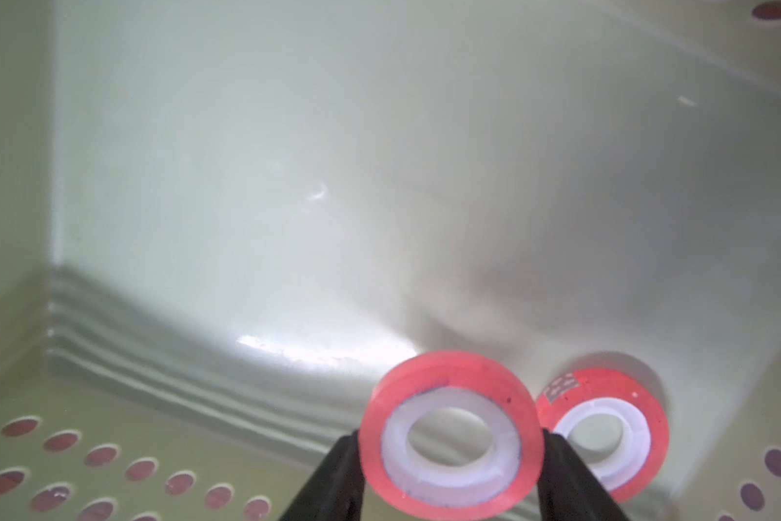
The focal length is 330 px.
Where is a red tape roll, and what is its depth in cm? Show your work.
Position in the image: (433, 491)
Edge pixels: (359, 436), (542, 436)
Size in the image = 542 − 359 = 183 px
True size ≈ 4.7 cm
Depth = focal length × true size ÷ size in the image = 330 × 4.7 ÷ 183 = 8.5 cm
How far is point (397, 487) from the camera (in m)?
0.087
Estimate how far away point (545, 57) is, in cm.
10.6
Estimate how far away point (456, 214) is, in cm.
11.8
